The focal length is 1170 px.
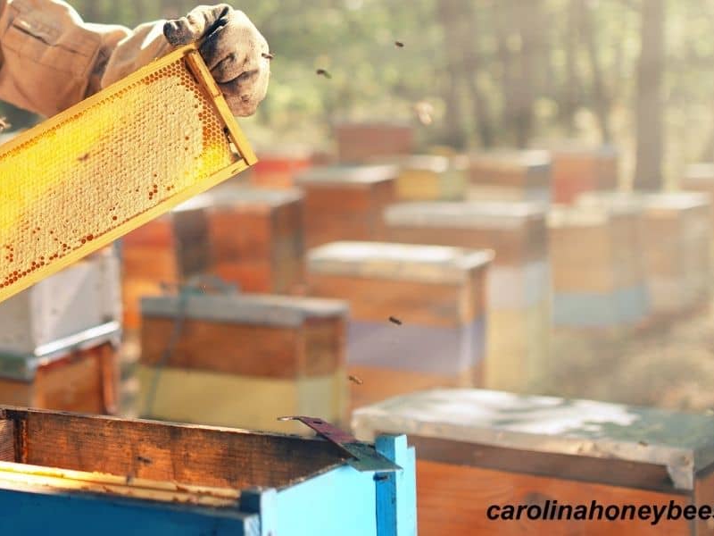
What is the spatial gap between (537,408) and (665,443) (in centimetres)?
51

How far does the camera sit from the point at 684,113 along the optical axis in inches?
1180

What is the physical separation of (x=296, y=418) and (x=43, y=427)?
0.58 meters

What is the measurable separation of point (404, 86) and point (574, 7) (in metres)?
9.75

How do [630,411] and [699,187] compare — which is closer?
[630,411]

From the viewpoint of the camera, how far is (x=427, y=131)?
23.5 meters

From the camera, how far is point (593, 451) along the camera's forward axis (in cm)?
293

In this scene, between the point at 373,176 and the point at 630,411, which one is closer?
the point at 630,411

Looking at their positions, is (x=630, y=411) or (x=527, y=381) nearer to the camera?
(x=630, y=411)

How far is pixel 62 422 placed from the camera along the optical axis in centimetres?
229

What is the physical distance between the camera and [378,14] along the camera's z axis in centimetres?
2217

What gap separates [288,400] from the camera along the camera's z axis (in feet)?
17.3

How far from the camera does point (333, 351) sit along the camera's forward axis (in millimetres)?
5378

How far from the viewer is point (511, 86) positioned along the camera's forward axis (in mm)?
19365

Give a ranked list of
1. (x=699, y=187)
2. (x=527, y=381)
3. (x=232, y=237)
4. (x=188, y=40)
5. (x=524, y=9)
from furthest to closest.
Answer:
(x=524, y=9)
(x=699, y=187)
(x=232, y=237)
(x=527, y=381)
(x=188, y=40)

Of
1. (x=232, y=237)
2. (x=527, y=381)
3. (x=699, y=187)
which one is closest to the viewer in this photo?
(x=527, y=381)

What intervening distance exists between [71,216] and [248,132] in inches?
1005

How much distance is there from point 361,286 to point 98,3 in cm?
495

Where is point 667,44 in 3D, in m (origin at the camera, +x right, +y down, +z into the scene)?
(7.27, -5.25, 27.52)

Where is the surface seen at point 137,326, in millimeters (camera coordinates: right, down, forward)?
(-1573, 420, 8346)

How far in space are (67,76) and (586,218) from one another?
18.4 ft

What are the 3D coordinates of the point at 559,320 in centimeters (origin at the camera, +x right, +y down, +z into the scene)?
(136, 35, 790)

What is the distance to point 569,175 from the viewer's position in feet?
42.0
